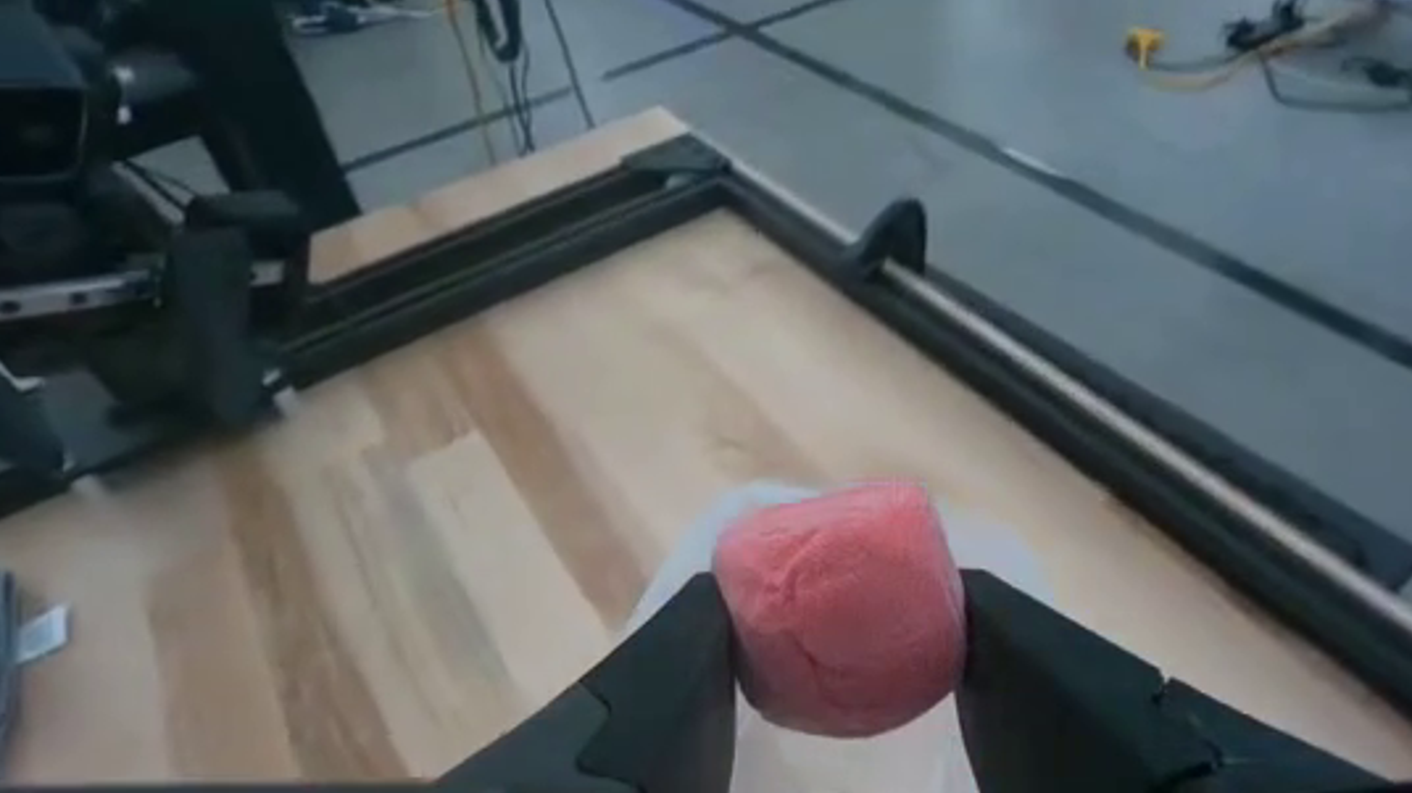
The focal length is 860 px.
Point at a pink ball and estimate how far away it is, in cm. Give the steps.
Pixel: (831, 565)
Edge pixels: (819, 499), (874, 734)
Apparent span = √((874 − 819)² + (734 − 499)²) = 241 px
True span ≈ 2.7 cm
Depth = focal length × true span / apparent span = 860 × 2.7 / 241 = 9.6 cm
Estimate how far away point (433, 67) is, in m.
3.19
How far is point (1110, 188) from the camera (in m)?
2.22
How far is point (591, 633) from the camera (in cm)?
37.7
